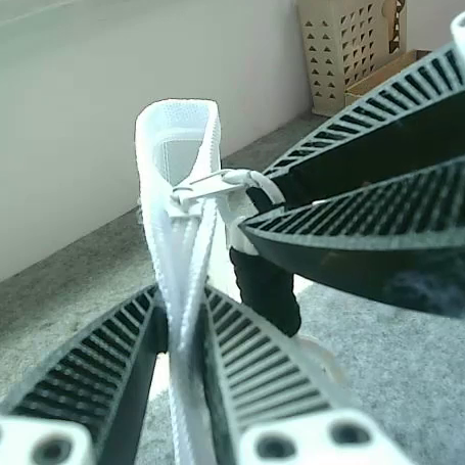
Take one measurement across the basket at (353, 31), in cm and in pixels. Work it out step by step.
Actual size: about 15.3 cm
Edges: (304, 53), (404, 38)
Size in pixels = sqrt((404 - 304)^2 + (53 - 38)^2) = 101 px
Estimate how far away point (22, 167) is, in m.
0.483
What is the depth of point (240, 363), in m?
0.098
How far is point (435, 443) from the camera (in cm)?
25.8
